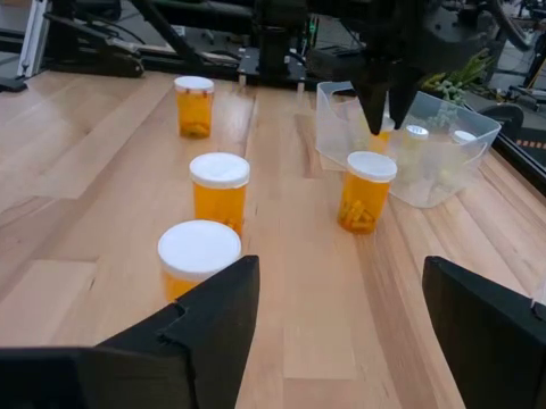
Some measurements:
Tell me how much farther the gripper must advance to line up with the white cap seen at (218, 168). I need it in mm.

around 185 mm

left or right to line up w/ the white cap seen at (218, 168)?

left

